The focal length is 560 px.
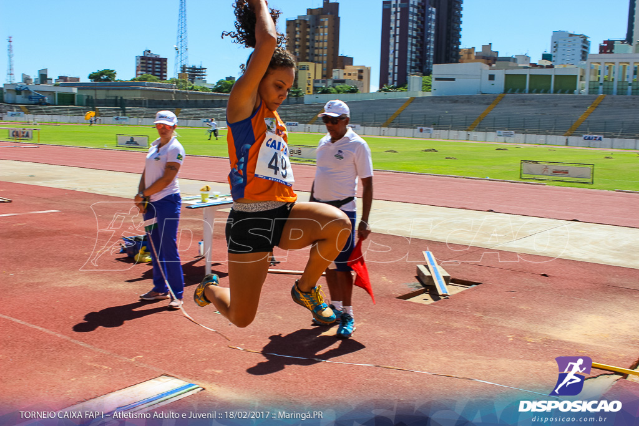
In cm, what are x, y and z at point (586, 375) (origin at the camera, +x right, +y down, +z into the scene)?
(204, 124, 430)

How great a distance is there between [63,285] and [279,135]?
4.46 meters

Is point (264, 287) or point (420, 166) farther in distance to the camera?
point (420, 166)

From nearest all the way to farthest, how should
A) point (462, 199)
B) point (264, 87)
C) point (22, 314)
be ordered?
point (264, 87) → point (22, 314) → point (462, 199)

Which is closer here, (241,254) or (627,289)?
(241,254)

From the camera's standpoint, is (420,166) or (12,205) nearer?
(12,205)

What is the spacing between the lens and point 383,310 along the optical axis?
6121 millimetres

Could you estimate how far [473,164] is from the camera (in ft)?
92.8

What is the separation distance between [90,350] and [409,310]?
10.5 ft

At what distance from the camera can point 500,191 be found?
57.2ft

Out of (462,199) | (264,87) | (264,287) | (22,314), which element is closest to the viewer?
(264,87)

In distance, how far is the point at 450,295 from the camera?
6.77 metres

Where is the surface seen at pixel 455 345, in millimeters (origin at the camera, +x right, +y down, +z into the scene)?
(1215, 1190, 5035)

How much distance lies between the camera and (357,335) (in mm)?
5320

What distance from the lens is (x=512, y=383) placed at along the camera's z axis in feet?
13.8

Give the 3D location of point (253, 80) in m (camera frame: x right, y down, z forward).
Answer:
(-0.38, -0.76, 3.20)

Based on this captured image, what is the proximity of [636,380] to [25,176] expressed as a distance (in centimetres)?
1881

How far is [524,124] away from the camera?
66062 millimetres

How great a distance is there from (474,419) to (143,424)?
6.77 feet

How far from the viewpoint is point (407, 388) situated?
13.4ft

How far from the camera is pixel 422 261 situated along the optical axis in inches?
336

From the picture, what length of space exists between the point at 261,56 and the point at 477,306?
423 cm

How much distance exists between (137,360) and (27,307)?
79.9 inches
